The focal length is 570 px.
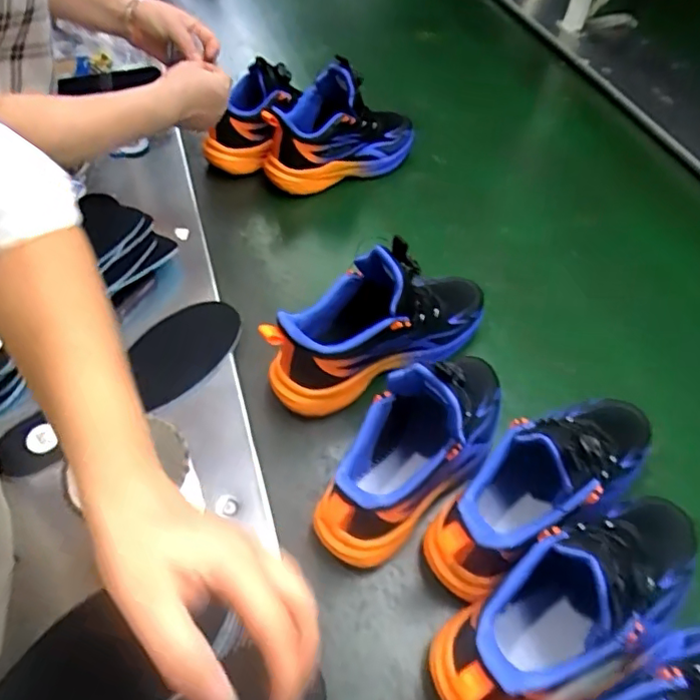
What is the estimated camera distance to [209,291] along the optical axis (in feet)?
2.193

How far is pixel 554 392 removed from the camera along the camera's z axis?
66.7cm

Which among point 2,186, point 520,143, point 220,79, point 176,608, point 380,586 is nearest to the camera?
point 176,608

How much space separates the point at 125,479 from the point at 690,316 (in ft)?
2.470

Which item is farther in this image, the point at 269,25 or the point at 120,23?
the point at 269,25

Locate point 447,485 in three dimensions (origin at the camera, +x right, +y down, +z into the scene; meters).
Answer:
(0.091, 0.126, 0.539)

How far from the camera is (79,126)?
57.3cm

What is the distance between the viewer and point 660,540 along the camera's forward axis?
1.579 feet

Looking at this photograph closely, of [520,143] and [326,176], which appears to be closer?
[326,176]

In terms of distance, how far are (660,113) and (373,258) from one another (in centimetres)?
92.0

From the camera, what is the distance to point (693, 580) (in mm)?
502

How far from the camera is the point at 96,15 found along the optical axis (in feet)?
2.457

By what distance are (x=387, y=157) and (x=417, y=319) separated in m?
0.384

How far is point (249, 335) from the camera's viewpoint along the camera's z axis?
2.283 feet

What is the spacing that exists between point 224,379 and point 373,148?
0.433 m

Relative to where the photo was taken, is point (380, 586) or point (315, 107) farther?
point (315, 107)

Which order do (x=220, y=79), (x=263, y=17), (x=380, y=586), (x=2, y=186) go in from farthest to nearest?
1. (x=263, y=17)
2. (x=220, y=79)
3. (x=380, y=586)
4. (x=2, y=186)

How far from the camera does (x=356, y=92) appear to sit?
0.764 m

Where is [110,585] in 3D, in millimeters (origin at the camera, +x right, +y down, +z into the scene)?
(-103, 101, 254)

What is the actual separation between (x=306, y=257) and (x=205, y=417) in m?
0.283

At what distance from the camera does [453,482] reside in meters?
0.540

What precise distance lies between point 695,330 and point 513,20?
1.012 meters

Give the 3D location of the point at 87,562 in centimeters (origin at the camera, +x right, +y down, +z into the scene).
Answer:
(-22.0, 17.7, 49.4)
